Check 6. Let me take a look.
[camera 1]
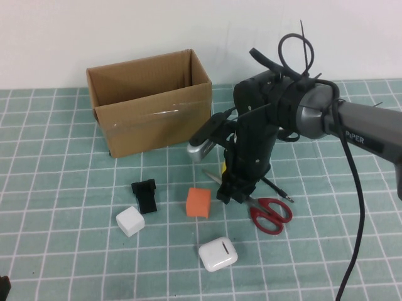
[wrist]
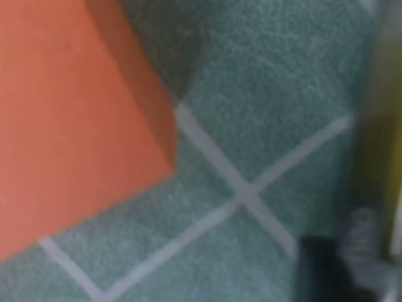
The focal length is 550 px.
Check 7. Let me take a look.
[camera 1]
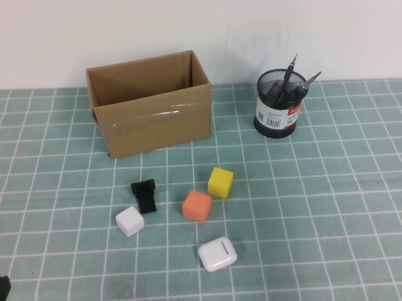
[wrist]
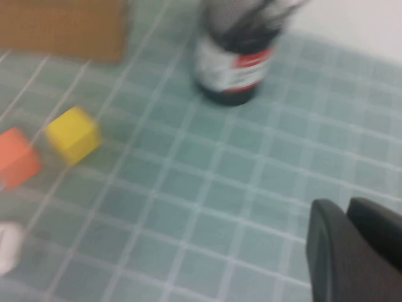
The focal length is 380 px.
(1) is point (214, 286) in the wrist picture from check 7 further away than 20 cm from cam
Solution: Yes.
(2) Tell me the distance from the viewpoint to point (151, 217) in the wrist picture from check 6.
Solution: 13.5 cm.
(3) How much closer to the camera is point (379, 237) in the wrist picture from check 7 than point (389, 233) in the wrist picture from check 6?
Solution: 4.1 cm.
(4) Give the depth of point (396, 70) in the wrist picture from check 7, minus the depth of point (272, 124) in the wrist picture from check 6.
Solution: 47.7 cm.
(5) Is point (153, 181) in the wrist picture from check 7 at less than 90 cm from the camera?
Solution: Yes.
